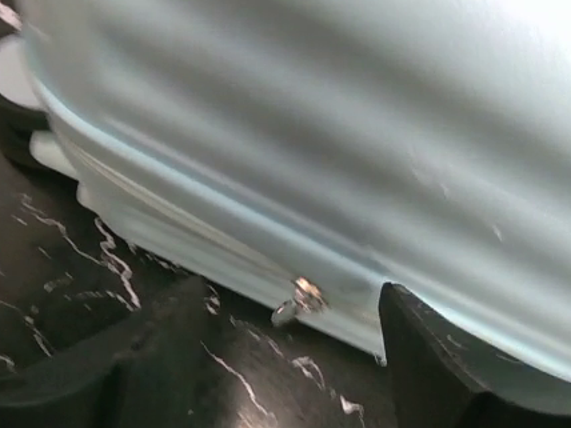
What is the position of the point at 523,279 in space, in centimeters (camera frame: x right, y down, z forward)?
(5.4, 1.5, 11.5)

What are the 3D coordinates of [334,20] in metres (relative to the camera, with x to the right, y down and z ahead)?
(0.008, -0.030, 0.081)

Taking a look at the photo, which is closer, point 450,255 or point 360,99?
point 360,99

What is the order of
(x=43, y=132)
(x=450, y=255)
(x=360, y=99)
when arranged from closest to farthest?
(x=360, y=99), (x=450, y=255), (x=43, y=132)

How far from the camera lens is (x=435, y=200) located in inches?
4.16

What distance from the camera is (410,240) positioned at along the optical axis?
4.81 inches

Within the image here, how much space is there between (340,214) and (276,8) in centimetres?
5.6

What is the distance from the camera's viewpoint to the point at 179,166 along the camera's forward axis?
14.2 centimetres

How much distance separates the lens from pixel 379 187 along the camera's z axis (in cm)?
11.0

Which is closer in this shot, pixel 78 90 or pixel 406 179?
pixel 406 179

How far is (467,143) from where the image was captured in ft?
0.293

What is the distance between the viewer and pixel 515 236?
0.104 m

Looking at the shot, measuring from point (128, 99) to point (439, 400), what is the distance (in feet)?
0.312

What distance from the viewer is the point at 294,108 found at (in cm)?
10.1

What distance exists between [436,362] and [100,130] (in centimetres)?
10.6

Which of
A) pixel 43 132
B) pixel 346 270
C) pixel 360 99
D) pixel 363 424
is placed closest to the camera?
pixel 360 99

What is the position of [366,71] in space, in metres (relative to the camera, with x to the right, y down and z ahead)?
(0.013, -0.023, 0.086)

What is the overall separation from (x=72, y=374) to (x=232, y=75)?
6.0 cm

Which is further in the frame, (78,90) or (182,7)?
(78,90)

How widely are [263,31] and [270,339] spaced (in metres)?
0.218

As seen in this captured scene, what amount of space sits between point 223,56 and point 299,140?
2.3 cm

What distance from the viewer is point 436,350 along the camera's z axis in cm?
9.5

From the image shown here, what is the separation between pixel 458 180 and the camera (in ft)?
0.322
